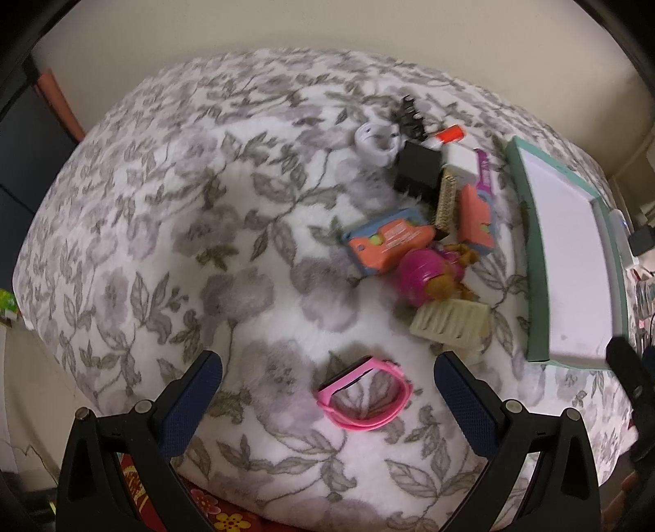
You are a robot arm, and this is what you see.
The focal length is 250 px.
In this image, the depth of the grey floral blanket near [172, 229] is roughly 8.5 in.
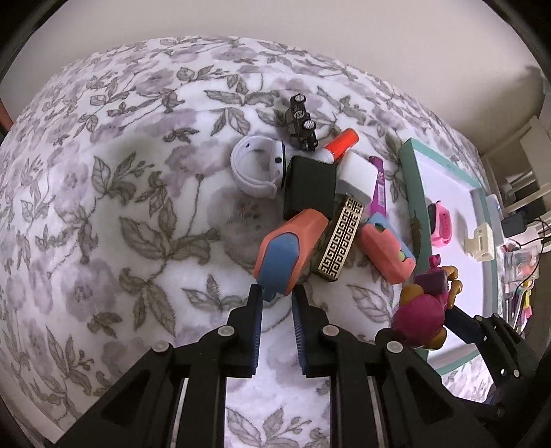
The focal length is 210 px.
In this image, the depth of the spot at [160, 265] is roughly 6.0 in.
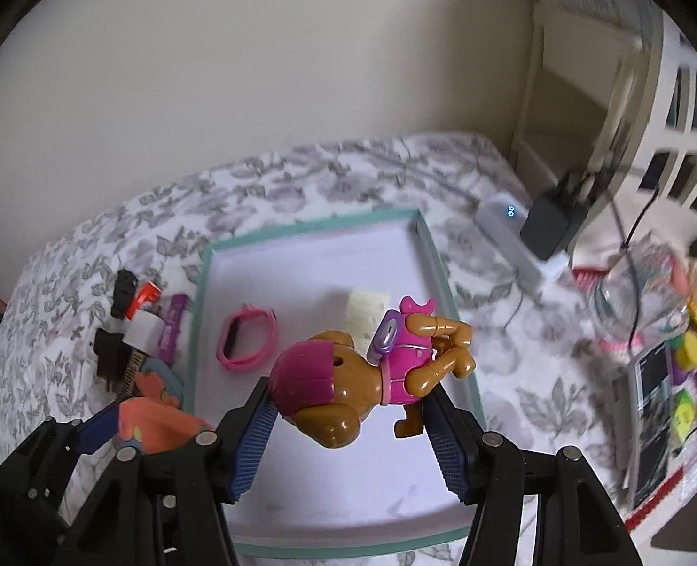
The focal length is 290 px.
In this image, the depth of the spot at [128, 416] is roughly 4.8 in.
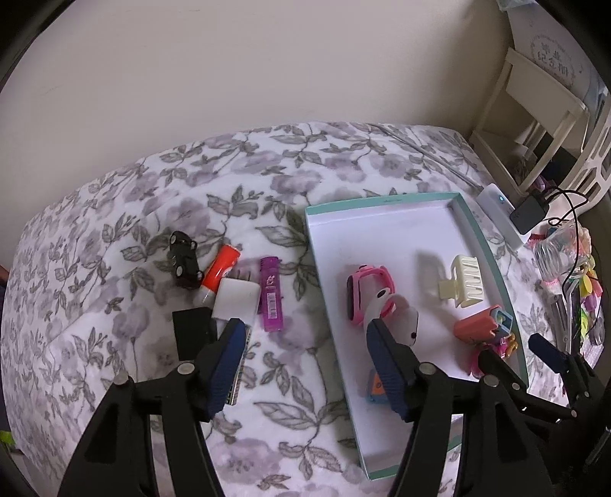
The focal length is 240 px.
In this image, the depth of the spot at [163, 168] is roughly 13.1 in.
